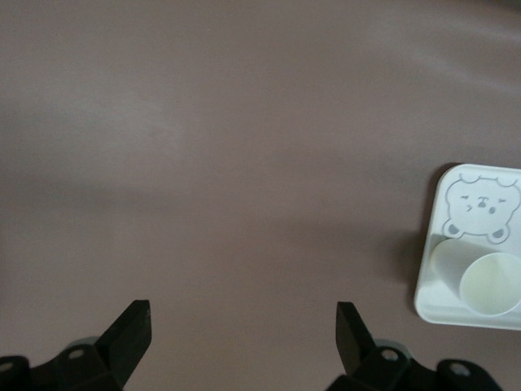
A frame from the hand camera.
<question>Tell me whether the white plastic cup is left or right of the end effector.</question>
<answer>right</answer>
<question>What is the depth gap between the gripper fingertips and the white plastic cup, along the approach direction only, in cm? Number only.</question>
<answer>18.4</answer>
